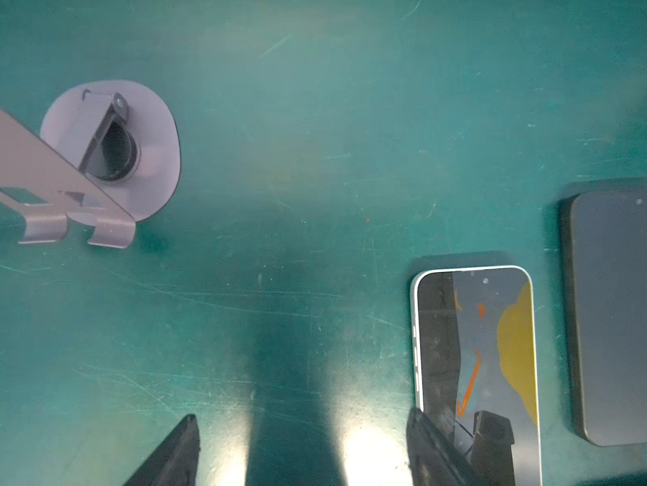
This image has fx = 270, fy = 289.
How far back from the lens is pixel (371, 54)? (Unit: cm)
19 centimeters.
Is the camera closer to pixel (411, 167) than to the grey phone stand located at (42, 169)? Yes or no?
No.
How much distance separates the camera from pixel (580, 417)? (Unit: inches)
7 inches.
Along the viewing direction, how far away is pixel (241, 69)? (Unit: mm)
177 millimeters.
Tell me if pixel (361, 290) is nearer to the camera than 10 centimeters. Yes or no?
No.
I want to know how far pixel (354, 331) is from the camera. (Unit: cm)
17 centimeters.
